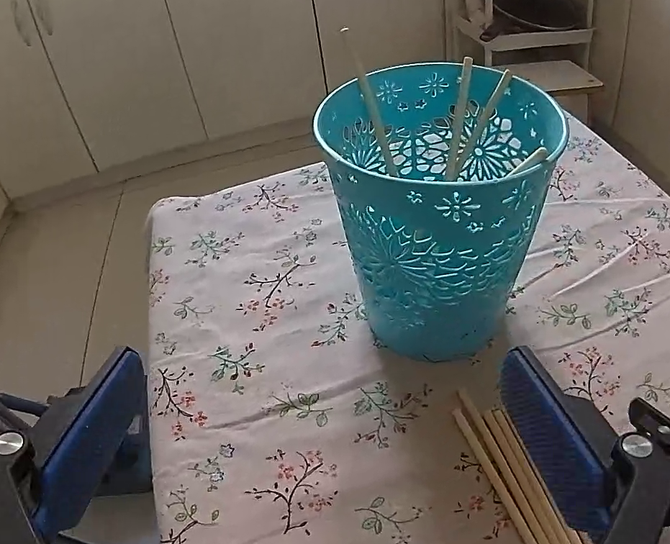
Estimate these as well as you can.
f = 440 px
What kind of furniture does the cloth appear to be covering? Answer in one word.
Table

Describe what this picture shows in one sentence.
A gripper's two blue-padded fingers reach toward a table with a flowery cloth, where a teal basket with cut-out patterns holds a few thin sticks and more sticks lie in front of it.

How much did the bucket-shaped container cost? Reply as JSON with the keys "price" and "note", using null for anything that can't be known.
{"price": null, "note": "The photo doesn't show what the container cost."}

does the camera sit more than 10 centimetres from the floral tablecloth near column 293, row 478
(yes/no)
Yes

